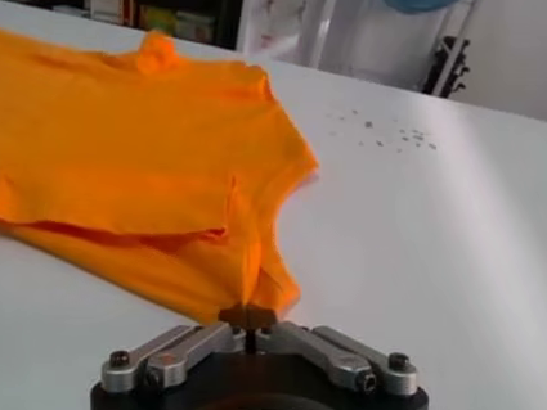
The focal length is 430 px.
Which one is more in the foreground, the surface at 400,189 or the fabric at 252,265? The fabric at 252,265
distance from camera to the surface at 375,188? Approximately 38.5 cm
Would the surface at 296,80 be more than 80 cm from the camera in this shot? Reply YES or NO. NO
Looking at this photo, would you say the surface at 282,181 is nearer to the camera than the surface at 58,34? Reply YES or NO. YES
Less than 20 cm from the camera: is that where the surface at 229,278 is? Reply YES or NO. NO
